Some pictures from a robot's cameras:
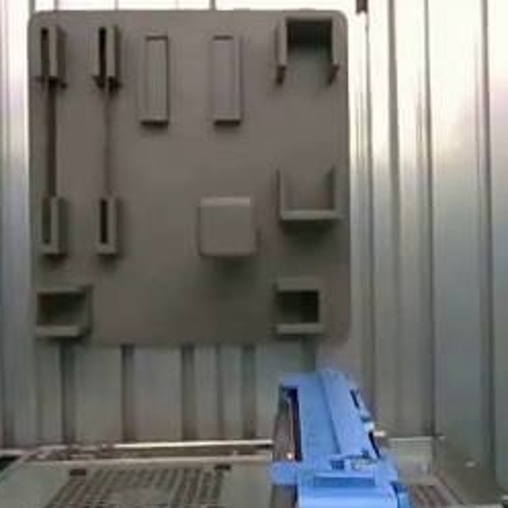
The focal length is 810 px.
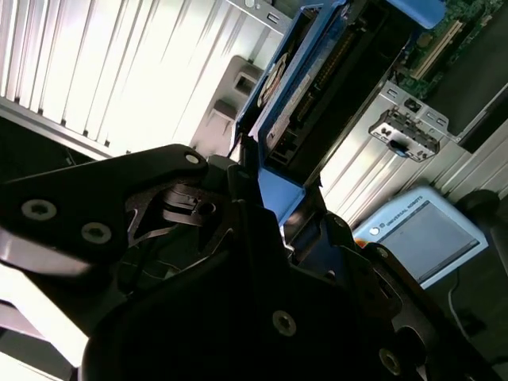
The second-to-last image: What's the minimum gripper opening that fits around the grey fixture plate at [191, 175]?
0.202 metres

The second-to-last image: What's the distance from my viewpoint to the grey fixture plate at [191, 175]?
0.530 metres

